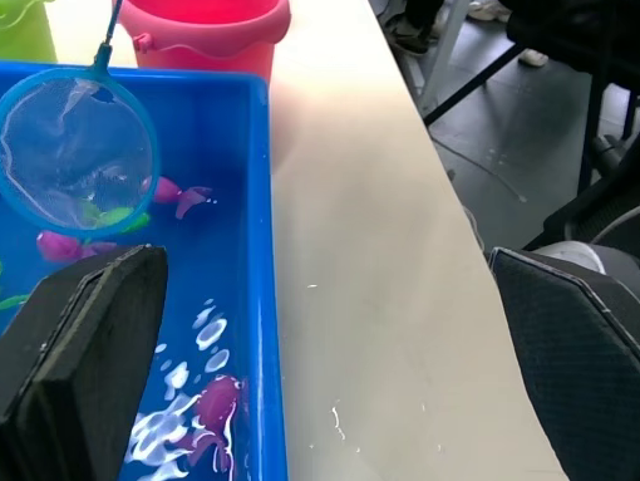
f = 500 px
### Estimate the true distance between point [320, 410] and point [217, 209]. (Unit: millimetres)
126mm

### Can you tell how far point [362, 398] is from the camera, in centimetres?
21.8cm

